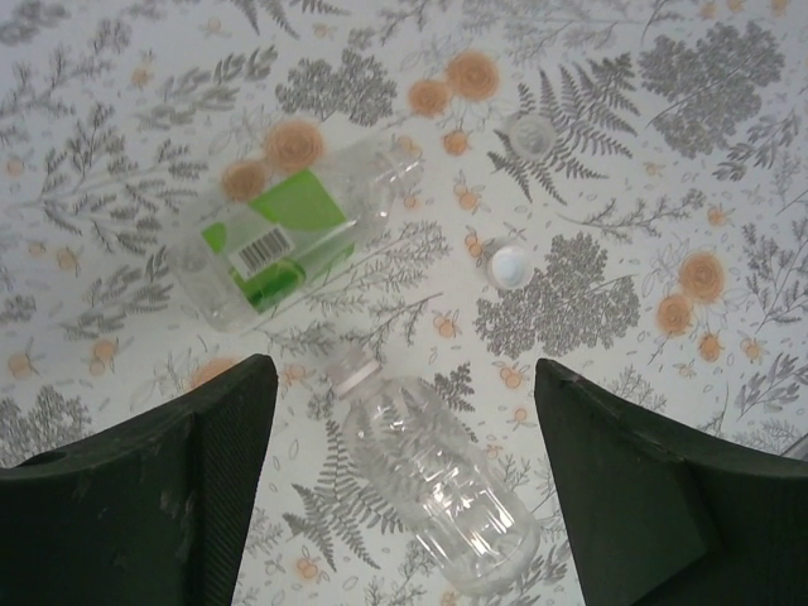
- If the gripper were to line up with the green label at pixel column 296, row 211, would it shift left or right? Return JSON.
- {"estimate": "left"}
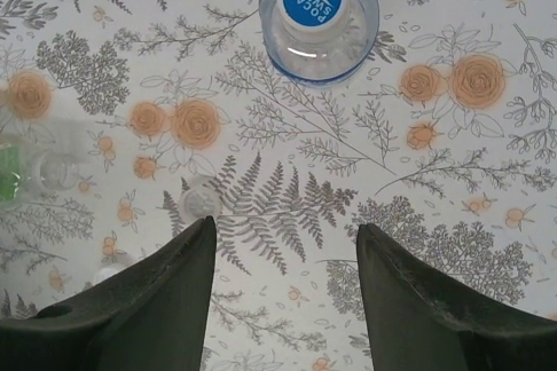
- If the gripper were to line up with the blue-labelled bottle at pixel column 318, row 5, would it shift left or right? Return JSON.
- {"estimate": "right"}
